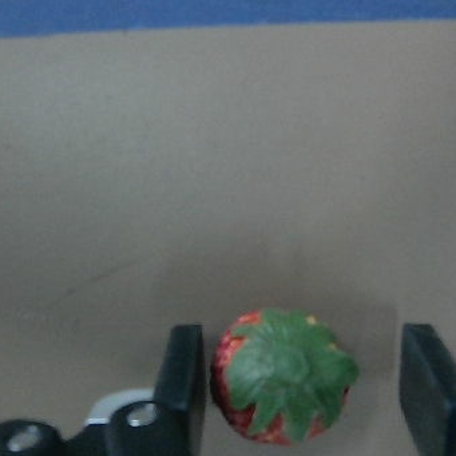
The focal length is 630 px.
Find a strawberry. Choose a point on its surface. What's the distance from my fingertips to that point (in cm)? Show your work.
Where the fingertips would meet: at (303, 362), depth ≈ 15.9 cm
Strawberry: at (281, 373), depth ≈ 12.9 cm
Ahead = object depth − fingertip depth = 12.9 − 15.9 = -3.0 cm
Right of the fingertips ≈ -0.7 cm
Down from the fingertips ≈ -0.5 cm
Distance = √(ahead² + right² + down²) = √((-3.0)² + (-0.7)² + (-0.5)²) = 3.1 cm
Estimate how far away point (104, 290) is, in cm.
15.3
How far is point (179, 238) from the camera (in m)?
0.15
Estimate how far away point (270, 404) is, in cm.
12.8
